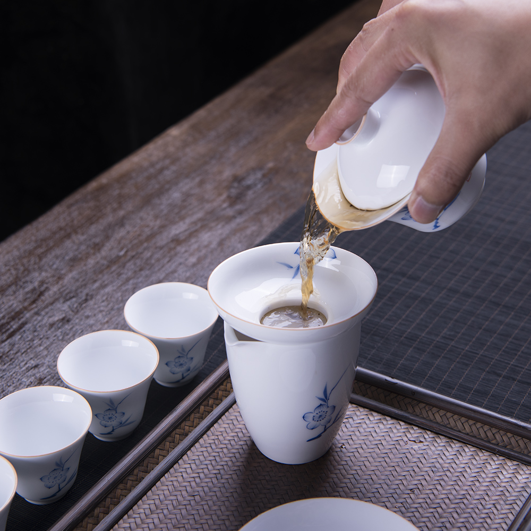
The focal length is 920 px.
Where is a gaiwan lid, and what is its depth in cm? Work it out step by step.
Pixel: (391, 142)
Opposite edges: (354, 205), (430, 75)
Apparent size = sqrt((430 - 354)^2 + (205 - 75)^2) = 151 px
Actual size: about 7.8 cm
Distance = focal length * actual size / apparent size = 920 * 7.8 / 151 = 47.5 cm
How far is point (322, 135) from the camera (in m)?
0.495
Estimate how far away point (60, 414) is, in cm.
56.2
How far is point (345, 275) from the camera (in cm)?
54.2
